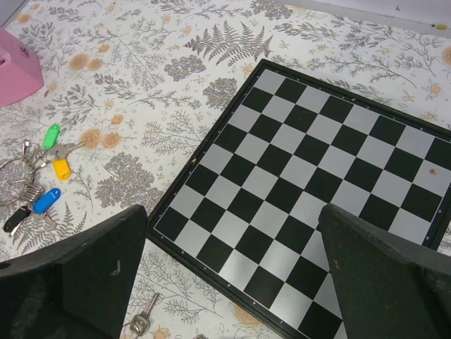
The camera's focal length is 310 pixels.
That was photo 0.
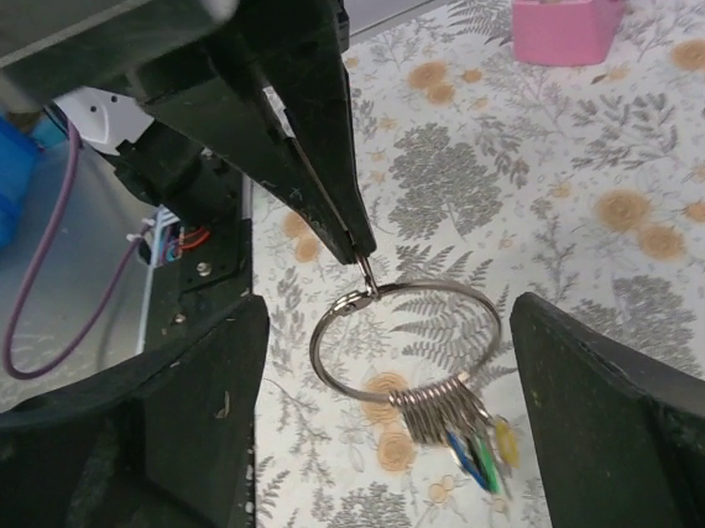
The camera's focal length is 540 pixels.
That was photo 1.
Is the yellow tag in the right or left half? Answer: Right.
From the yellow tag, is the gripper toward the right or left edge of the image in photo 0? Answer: Right.
